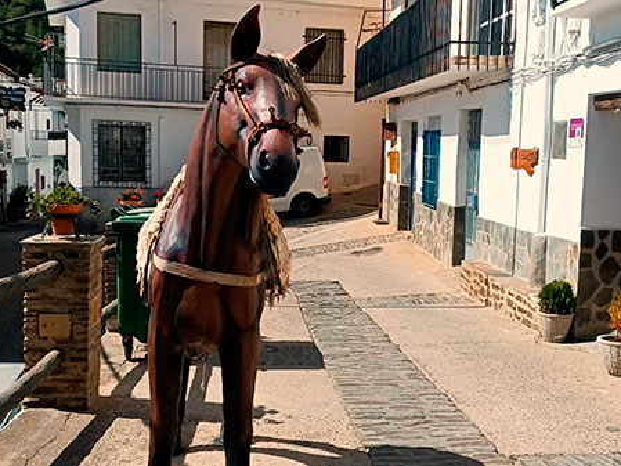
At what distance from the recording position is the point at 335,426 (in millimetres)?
5489

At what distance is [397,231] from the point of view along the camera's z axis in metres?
17.5

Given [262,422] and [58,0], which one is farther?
[58,0]

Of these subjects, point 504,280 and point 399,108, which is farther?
point 399,108

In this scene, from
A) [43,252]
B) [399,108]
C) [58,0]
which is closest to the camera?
[43,252]

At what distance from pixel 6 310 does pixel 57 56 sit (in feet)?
29.9

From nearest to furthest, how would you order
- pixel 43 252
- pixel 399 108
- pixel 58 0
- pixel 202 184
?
1. pixel 202 184
2. pixel 43 252
3. pixel 399 108
4. pixel 58 0

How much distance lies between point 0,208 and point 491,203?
24.1 m

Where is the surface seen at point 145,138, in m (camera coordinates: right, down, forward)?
(-4.76, -2.72, 22.56)

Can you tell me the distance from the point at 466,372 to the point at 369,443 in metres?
2.18

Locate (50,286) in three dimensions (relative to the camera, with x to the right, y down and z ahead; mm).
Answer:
(-1789, 371, 5398)

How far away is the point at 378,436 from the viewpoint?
530 centimetres

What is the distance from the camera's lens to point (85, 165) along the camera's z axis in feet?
73.1

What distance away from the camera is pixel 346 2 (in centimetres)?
2315

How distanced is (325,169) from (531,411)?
56.8 feet

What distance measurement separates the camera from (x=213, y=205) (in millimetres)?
3638

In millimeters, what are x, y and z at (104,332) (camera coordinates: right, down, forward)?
(-2099, 1015, 7969)

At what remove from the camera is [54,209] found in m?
5.39

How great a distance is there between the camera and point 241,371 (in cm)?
386

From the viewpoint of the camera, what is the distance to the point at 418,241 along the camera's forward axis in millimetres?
15641

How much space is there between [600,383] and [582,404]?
705mm

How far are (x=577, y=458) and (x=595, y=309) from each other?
12.0 feet
